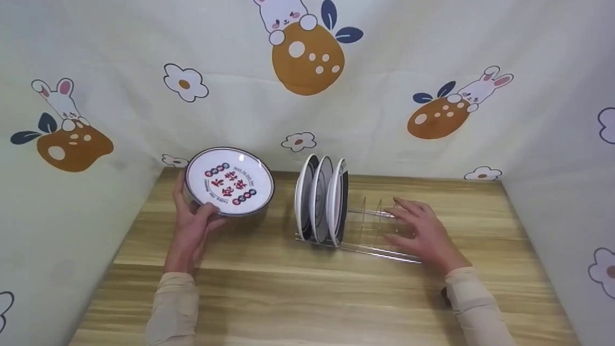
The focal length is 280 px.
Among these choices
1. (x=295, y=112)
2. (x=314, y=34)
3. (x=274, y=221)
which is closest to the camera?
(x=314, y=34)

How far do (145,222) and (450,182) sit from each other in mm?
842

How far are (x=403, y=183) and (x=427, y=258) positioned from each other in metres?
0.293

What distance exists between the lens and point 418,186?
2.647 feet

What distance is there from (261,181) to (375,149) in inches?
11.89

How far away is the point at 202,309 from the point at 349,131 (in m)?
0.509

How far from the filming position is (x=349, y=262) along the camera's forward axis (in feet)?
2.148

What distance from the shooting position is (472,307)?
0.490 metres

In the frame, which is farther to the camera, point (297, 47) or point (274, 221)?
point (274, 221)

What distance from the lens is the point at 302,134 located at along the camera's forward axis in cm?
68.0

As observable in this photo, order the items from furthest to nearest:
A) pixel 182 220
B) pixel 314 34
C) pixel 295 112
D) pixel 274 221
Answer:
pixel 274 221 → pixel 295 112 → pixel 182 220 → pixel 314 34

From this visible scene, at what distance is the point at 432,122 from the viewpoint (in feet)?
2.079

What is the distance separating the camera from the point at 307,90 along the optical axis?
1.775ft

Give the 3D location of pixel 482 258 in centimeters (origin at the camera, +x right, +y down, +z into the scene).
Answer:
(40.9, 20.0, 65.3)

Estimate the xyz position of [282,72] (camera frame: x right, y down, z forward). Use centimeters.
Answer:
(-4.6, -18.3, 51.9)

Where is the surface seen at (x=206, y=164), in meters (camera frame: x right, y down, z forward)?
(-0.234, -0.019, 0.658)

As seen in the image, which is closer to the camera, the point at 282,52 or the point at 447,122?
the point at 282,52

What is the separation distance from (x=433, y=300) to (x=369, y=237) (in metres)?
0.187

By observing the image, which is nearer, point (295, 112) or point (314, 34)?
point (314, 34)

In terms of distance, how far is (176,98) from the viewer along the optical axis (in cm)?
60.5

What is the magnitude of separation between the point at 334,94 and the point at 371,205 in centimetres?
33.4

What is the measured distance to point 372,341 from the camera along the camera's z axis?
0.541 m

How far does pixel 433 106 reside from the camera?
59.9cm
